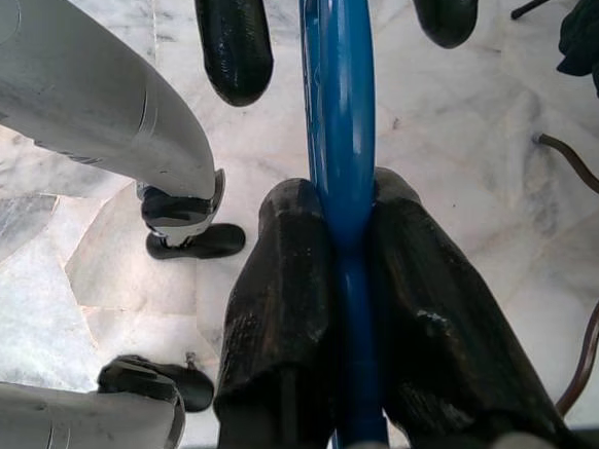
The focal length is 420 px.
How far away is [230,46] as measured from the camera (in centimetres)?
9.6

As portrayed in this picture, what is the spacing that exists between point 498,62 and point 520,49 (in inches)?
2.89

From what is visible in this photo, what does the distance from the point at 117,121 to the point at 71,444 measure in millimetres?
215

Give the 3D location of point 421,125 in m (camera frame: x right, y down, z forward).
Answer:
(0.269, -0.218, 0.922)

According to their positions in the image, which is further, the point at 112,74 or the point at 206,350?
the point at 206,350

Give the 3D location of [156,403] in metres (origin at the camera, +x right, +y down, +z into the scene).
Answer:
(-0.135, 0.169, 0.393)

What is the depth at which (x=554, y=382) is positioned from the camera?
0.763 m

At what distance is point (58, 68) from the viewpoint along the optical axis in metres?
0.229

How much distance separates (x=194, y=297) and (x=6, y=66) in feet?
1.913

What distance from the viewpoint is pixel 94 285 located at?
29.66 inches

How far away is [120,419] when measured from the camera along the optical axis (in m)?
0.326

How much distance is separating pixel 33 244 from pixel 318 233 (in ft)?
2.833

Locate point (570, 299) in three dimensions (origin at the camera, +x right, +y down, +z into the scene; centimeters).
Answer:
(53.8, 14.9, 83.1)

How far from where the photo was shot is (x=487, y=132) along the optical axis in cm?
92.6

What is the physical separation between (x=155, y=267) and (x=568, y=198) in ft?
2.815

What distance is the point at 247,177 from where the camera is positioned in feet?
2.744

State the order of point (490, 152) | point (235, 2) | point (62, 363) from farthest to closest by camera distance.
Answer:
point (490, 152) → point (62, 363) → point (235, 2)

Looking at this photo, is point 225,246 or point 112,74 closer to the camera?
point 112,74

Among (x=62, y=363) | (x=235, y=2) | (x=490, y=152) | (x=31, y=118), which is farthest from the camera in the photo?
(x=490, y=152)

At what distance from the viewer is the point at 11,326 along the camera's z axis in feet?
2.373

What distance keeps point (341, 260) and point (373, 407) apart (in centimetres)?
2.4

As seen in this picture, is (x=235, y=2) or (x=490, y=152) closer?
(x=235, y=2)

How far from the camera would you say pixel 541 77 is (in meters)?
0.982
